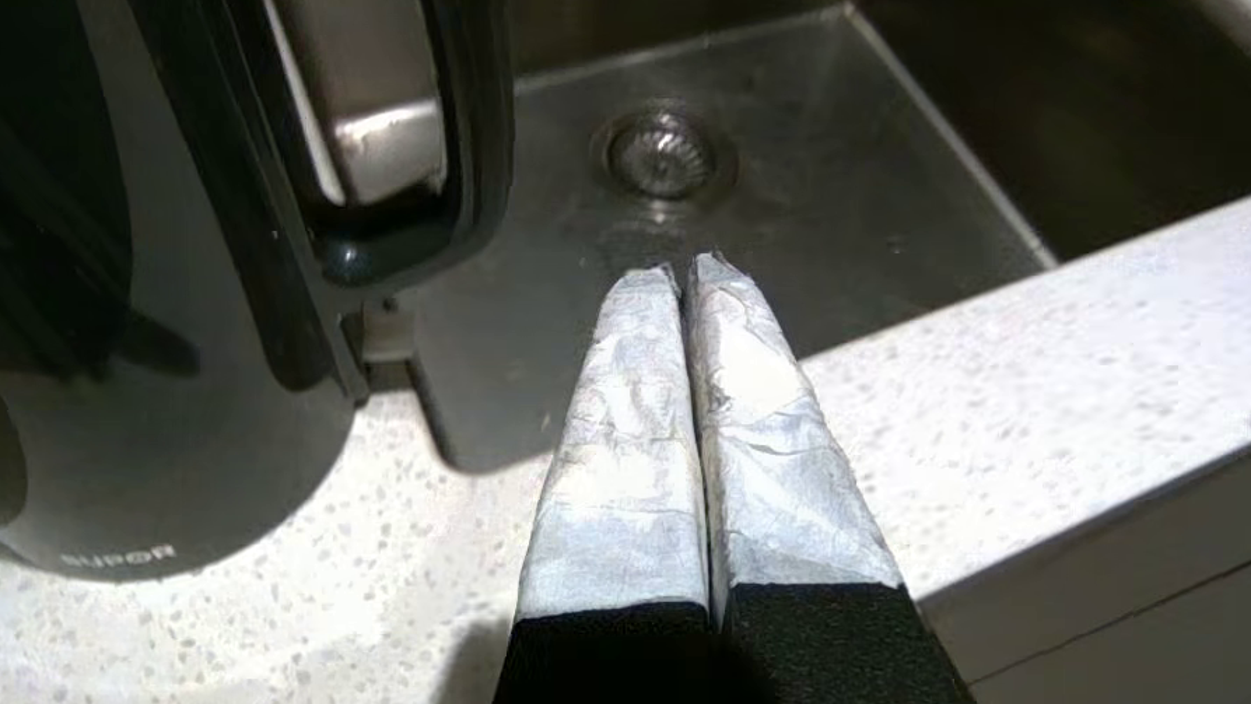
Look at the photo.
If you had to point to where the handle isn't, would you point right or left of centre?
Right.

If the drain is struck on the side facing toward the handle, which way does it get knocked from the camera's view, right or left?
Right.

